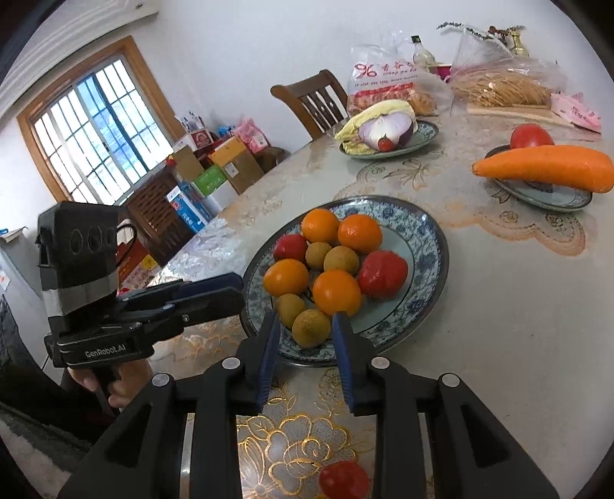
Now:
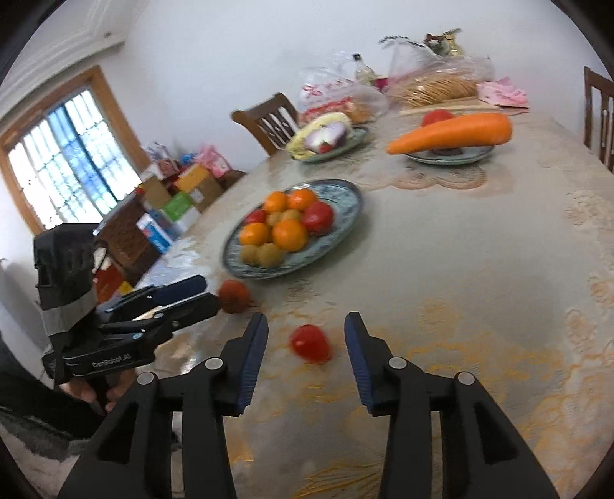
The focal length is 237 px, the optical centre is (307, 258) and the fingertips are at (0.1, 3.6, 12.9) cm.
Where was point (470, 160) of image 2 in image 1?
[570, 208]
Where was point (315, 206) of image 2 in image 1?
[379, 256]
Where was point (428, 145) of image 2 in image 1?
[525, 174]
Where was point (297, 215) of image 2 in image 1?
[350, 259]
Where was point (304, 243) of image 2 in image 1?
[358, 312]
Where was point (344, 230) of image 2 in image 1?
[420, 303]
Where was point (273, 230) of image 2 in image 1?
[314, 282]
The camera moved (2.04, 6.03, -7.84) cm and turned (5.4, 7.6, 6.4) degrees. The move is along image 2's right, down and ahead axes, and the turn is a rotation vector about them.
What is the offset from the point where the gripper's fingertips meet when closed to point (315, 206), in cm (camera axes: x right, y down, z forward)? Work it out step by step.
Same point in image 1: (379, 256)
Lens distortion: small
With the camera's turn undone = (379, 256) rotated by (-5.4, -7.6, -6.4) degrees = (347, 272)
Shift in y = 272 - 206 = 66 px
Pixels from centre = 272 - 258 = 14 px
Depth = (focal length * move down - pixels from centre * move ahead) / shift = (237 * 6.03 - 14 * (-7.84)) / 66 = (1429.11 - (-109.76)) / 66 = 1538.87 / 66 = 23.3 cm
Right of the camera = (x - centre x) * depth / focal length = (315 - 307) * 23.3 / 237 = 0.8 cm
Down from the camera = (y - centre y) * depth / focal length = (206 - 258) * 23.3 / 237 = -5.1 cm
From the fingertips = (right, down, depth) - fingertips = (0.8, -5.1, 23.3) - (0.1, 3.6, 12.9) = (0.7, -8.7, 10.4) cm
If I closed now, would that point be between the fingertips? no
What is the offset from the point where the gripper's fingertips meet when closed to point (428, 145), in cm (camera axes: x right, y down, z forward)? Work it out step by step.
Same point in image 1: (525, 174)
Lens distortion: too large to triangulate
Depth by eye ~ 24.9 cm
Right of the camera ~ 15.5 cm
Down from the camera ~ -14.4 cm
From the fingertips = (right, down, depth) - fingertips = (15.5, -14.4, 24.9) - (0.1, 3.6, 12.9) = (15.4, -18.0, 12.0) cm
If I closed now, would that point be between the fingertips? no
